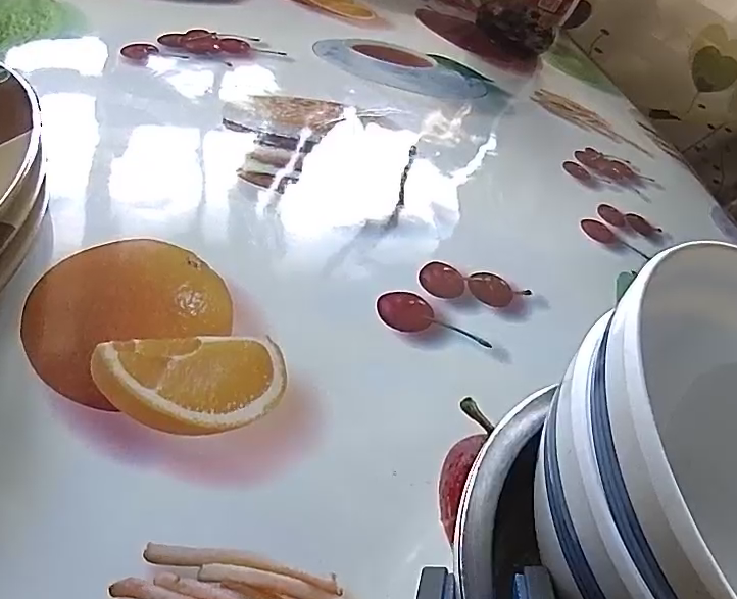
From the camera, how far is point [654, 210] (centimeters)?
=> 34.6 centimeters
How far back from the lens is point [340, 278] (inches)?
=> 8.4 inches
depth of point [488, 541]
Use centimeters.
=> 11.6 centimeters
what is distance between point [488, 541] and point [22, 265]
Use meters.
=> 0.156 meters
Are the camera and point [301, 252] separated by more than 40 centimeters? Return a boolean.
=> false
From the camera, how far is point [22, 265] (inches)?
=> 6.8 inches
